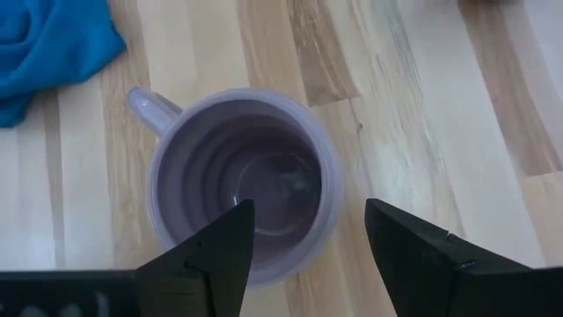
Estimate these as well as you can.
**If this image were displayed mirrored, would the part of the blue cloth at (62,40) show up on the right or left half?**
right

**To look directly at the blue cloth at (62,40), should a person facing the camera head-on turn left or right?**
right

